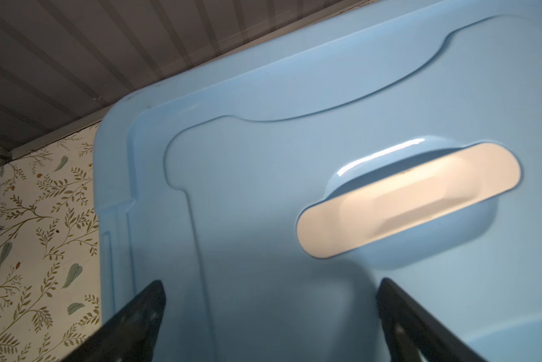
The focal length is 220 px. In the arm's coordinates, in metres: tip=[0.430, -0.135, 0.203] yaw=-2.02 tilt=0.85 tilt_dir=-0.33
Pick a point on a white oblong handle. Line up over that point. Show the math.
White oblong handle: pixel (443, 186)
Where the gripper would land: (271, 290)
Error right in the picture ≈ 0.087 m
Error up in the picture ≈ 0.043 m
Picture right, in the arm's axes = (cos(yaw), sin(yaw)) = (cos(-2.02), sin(-2.02)) = (-0.434, -0.901)
Picture up, in the arm's axes = (-sin(yaw), cos(yaw)) = (0.901, -0.434)
Move = error right × picture right + error up × picture up = 0.087 × (-0.434, -0.901) + 0.043 × (0.901, -0.434) = (0.001, -0.097) m
New position = tip + move = (0.430, -0.135) + (0.001, -0.097) = (0.431, -0.232) m
Length of the move = √(0.001² + (-0.097)²) = 0.097 m
Lined up already (within 0.02 m)? 0.097 ≥ 0.02, so no
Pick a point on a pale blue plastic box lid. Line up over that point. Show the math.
Pale blue plastic box lid: pixel (451, 64)
Where the gripper would land: (271, 290)
Error right in the picture ≈ 0.111 m
Error up in the picture ≈ 0.113 m
Picture right, in the arm's axes = (cos(yaw), sin(yaw)) = (cos(-2.02), sin(-2.02)) = (-0.434, -0.901)
Picture up, in the arm's axes = (-sin(yaw), cos(yaw)) = (0.901, -0.434)
Move = error right × picture right + error up × picture up = 0.111 × (-0.434, -0.901) + 0.113 × (0.901, -0.434) = (0.054, -0.149) m
New position = tip + move = (0.430, -0.135) + (0.054, -0.149) = (0.484, -0.284) m
Length of the move = √(0.054² + (-0.149)²) = 0.158 m
Lined up already (within 0.02 m)? 0.158 ≥ 0.02, so no
